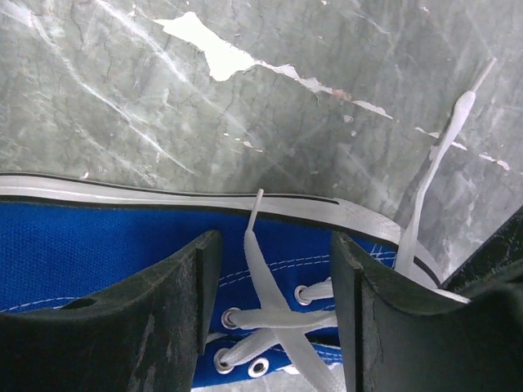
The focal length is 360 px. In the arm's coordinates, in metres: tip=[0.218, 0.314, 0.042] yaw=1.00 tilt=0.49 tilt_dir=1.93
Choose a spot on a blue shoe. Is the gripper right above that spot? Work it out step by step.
Blue shoe: pixel (44, 237)
Going straight down, the gripper lands at: (270, 229)
Error right in the picture ~ -0.081 m
Error up in the picture ~ 0.018 m, ignoring height (the point only appears below the landing spot because of the viewpoint)
Picture right, in the arm's axes = (cos(yaw), sin(yaw)) = (cos(1.00), sin(1.00)) = (0.540, 0.841)
Picture up, in the arm's axes = (-sin(yaw), cos(yaw)) = (-0.841, 0.540)
Move = error right * picture right + error up * picture up = -0.081 * (0.540, 0.841) + 0.018 * (-0.841, 0.540) = (-0.059, -0.058) m
New position = tip + move = (0.218, 0.314) + (-0.059, -0.058) = (0.159, 0.256) m
Distance to move = sqrt((-0.059)**2 + (-0.058)**2) = 0.083 m
Lined up (within 0.02 m)? 0.083 >= 0.02, so no
